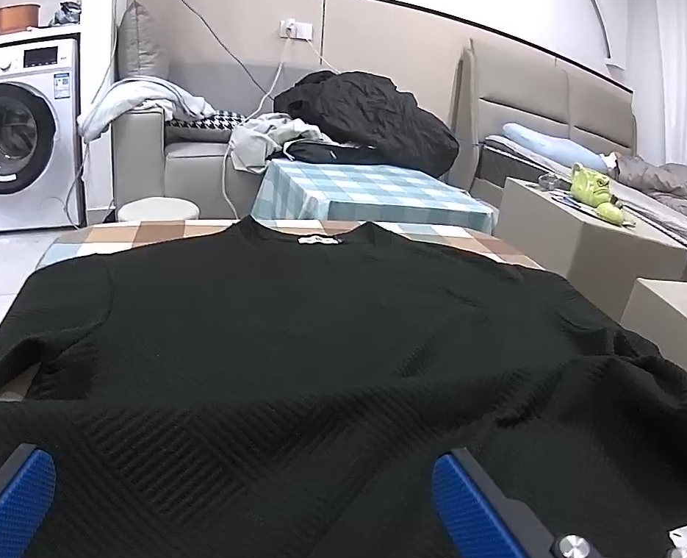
In this picture, how far from the camera is pixel column 359, row 145, in metres?
2.04 m.

In this picture, how far from the camera is pixel column 150, row 508, in metres?
0.19 m.

In this picture, how far from the camera is pixel column 453, row 256, in metres?
0.68 m.

In this picture, how far from the camera is pixel column 90, row 329, in metres?
0.35 m.

